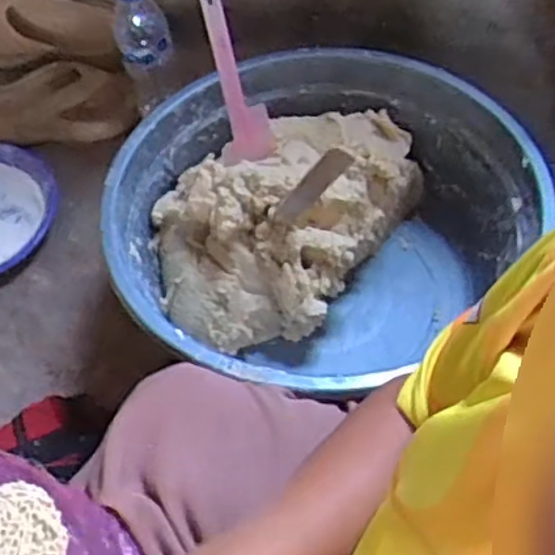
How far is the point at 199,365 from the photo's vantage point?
0.60 m

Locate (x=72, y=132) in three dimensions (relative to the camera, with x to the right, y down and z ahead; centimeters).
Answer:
(-27.1, -19.1, 97.2)

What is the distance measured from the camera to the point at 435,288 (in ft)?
2.66

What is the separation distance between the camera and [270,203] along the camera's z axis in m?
0.74

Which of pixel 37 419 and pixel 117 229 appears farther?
pixel 37 419

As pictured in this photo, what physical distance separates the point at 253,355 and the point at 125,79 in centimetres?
42.1

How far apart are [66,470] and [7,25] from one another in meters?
0.64

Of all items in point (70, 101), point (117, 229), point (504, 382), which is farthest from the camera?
point (70, 101)

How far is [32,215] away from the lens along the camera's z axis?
917 millimetres

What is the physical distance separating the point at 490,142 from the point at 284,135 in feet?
0.69

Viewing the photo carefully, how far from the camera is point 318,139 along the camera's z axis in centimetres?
79.8

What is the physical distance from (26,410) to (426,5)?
0.69 meters

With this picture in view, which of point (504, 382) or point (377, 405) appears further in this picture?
point (377, 405)

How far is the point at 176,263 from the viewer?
778 millimetres

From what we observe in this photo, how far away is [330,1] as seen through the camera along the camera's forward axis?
98.1cm

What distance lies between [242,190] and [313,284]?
4.83 inches

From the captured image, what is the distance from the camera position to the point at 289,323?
2.540 ft

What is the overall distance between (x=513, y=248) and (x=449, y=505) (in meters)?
0.44

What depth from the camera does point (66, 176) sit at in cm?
94.6

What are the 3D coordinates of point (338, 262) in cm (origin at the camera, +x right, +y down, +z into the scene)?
(6.1, -1.5, 74.6)

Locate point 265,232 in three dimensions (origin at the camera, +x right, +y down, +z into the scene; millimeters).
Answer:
(-13, -46, 752)

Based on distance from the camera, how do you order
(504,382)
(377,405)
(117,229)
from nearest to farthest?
(504,382)
(377,405)
(117,229)

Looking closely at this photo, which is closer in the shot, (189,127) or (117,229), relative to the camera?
(117,229)
